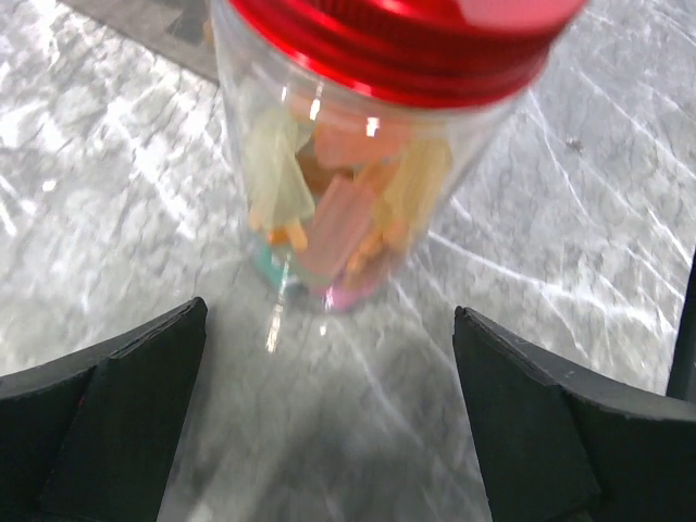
Please tell me the depth of the surface at (375, 419) as seen from the camera. Give it in centimetres.
Answer: 15.1 cm.
Please tell me the depth of the surface at (418, 283) as seen from the camera. Give it in centimetres.
Answer: 17.4 cm.
Please tell me the depth of the surface at (682, 223) as seen from the camera. Give it in centimetres.
Answer: 21.1 cm.
Please tell me the depth of the surface at (542, 73) as seen from the camera. Give it in centimetres.
Answer: 23.9 cm.
Please tell me the depth of the surface at (212, 191) as seen from the camera. Give it in centimetres.
Answer: 17.7 cm.
